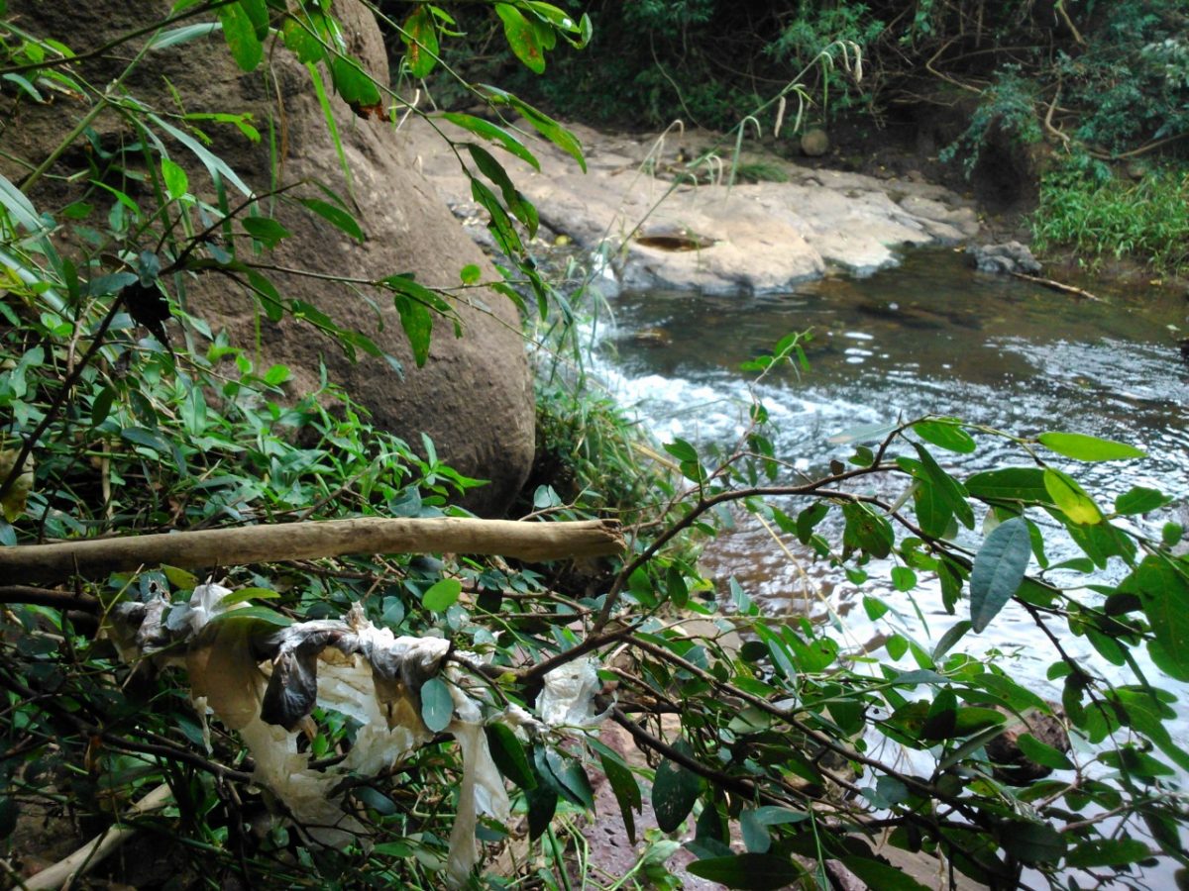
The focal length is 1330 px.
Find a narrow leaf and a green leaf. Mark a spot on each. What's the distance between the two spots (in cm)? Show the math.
Narrow leaf: at (1088, 446), depth ≈ 99.5 cm
Green leaf: at (998, 570), depth ≈ 99.7 cm
Offset across the image ≈ 11.4 cm
Depth offset = 99.7 - 99.5 = 0.2 cm
Total distance = √(offset across the image² + depth offset²) = √(11.4² + 0.2²) = 11.4 cm
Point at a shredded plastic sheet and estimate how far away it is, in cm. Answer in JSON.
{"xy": [339, 684], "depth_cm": 115.1}
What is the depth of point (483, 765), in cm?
111.9
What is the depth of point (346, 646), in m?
1.14
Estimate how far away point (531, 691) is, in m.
1.19
